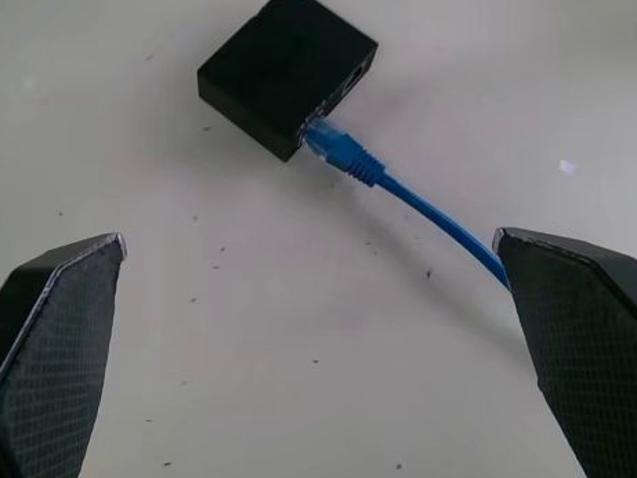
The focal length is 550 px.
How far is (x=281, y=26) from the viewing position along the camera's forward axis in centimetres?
19.9

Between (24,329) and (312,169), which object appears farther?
(312,169)

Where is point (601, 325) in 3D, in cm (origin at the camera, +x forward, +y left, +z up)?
(7.6, -3.7, -1.1)

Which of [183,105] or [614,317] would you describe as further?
[183,105]

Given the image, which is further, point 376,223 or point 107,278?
point 376,223

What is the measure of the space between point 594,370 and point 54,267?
0.075 m

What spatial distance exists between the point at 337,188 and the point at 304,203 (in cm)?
1.4

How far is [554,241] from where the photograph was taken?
0.092 m

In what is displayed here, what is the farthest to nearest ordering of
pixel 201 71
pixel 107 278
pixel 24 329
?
pixel 201 71 → pixel 107 278 → pixel 24 329

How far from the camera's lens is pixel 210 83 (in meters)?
0.191

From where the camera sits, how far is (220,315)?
18.4 centimetres

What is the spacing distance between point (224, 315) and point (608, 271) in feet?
0.427

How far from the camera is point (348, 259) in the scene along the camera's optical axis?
198 mm

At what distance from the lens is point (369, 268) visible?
0.649ft

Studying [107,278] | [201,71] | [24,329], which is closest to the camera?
[24,329]

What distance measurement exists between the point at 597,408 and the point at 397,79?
0.549ft

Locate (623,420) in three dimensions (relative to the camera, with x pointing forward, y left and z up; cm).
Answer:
(7.2, -3.8, -2.3)

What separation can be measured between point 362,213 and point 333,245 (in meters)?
0.017

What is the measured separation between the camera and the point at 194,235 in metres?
0.190

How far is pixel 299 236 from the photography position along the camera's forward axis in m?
0.197

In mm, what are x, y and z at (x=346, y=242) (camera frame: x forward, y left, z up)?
(199, -10, -1)

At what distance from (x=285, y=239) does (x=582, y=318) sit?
126 millimetres

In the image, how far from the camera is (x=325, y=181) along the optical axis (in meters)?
0.204
